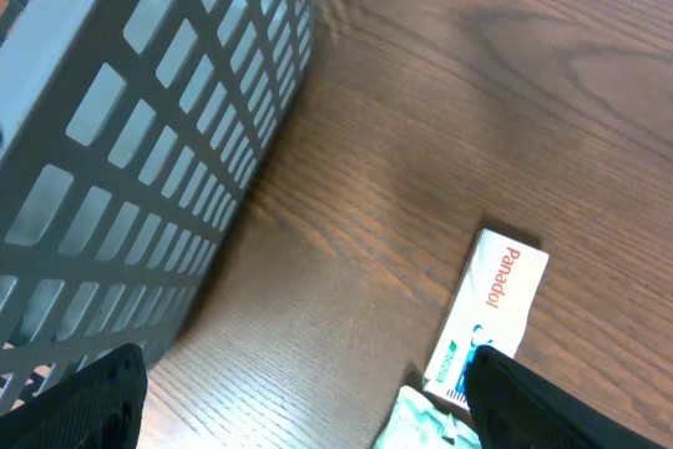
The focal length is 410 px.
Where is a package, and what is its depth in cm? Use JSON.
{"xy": [486, 322], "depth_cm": 29.5}
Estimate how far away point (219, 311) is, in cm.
34.7
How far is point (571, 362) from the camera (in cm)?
30.3
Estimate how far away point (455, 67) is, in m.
0.37
